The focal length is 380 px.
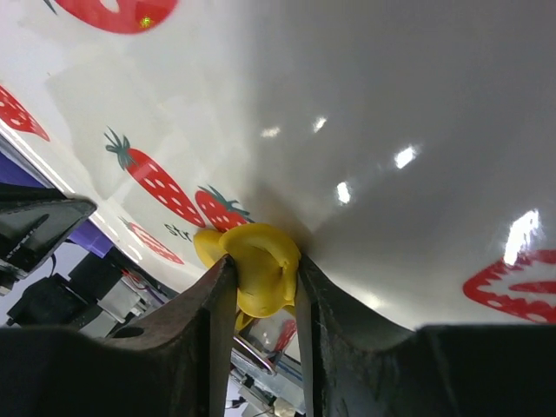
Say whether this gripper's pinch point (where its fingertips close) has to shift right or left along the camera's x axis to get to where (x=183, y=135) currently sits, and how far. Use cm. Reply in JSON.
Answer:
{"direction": "left", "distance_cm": 2.8}

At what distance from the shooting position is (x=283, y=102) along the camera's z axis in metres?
0.087

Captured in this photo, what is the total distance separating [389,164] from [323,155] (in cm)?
1.8

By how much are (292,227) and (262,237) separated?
1.1 centimetres

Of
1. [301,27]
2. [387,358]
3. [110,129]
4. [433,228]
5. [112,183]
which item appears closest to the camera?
[387,358]

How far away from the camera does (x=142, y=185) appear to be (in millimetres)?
205

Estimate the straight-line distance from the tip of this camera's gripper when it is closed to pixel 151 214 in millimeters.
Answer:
119

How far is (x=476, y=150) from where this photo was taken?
0.067m

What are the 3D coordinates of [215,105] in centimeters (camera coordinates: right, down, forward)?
(-1.7, -2.9, 10.4)

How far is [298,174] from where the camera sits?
10.7cm

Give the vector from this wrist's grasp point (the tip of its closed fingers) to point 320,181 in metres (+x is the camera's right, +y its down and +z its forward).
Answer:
(0.016, -0.027, -0.047)

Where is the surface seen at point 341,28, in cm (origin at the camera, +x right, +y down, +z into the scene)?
(1.1, -3.1, 6.5)

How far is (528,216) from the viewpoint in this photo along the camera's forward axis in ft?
0.234

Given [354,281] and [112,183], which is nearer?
[354,281]

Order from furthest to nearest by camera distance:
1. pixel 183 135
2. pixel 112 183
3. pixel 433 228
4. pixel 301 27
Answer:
pixel 112 183 → pixel 183 135 → pixel 433 228 → pixel 301 27

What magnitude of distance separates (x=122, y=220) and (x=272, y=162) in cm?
24.2

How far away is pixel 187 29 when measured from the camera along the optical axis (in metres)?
0.088

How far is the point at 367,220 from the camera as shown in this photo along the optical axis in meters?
0.104

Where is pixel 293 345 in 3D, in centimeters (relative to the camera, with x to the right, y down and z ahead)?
(1.1, 10.4, 28.4)

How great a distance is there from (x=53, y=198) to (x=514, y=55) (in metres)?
0.323

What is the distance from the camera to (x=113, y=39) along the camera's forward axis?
0.358 feet

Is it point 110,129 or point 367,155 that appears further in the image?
point 110,129

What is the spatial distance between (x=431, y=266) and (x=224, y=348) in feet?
0.198

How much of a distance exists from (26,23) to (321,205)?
0.126 meters

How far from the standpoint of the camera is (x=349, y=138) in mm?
84

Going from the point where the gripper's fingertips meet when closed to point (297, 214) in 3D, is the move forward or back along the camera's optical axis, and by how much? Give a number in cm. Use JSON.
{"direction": "back", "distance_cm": 2.5}
